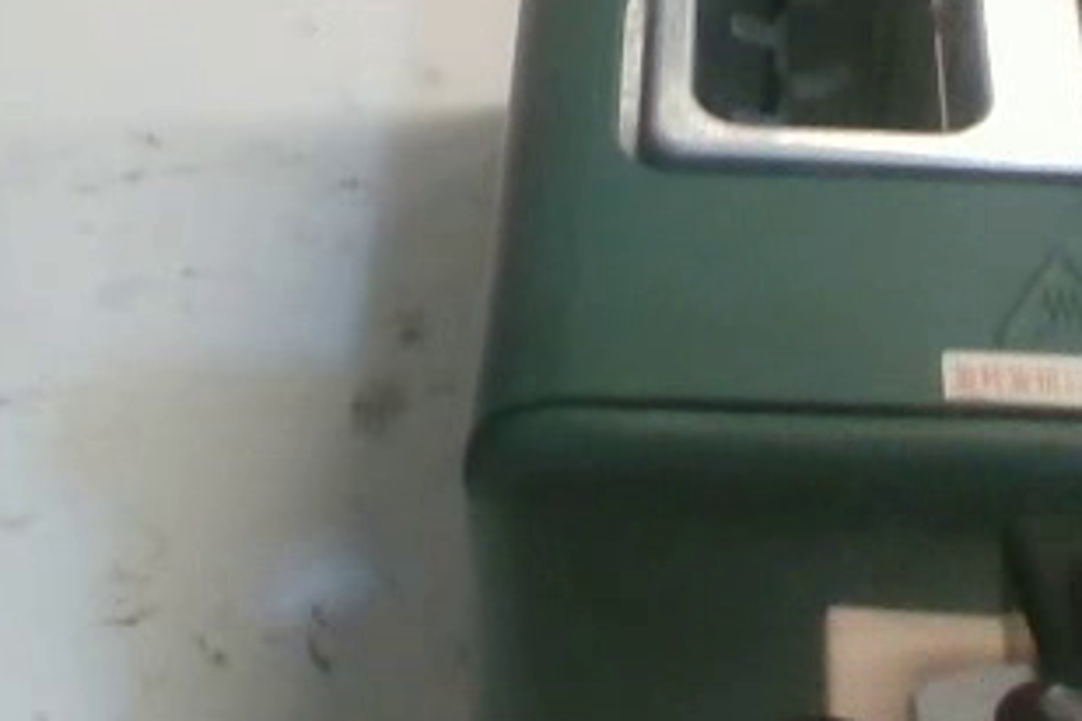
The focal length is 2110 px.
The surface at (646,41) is 161mm above the table.
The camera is 326mm above the table.
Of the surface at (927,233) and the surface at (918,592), the surface at (918,592) is lower.
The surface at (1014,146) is 161mm above the table.
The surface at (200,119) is 0mm above the table.
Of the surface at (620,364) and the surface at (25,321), the surface at (25,321) is lower.
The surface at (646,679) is 117mm above the table.
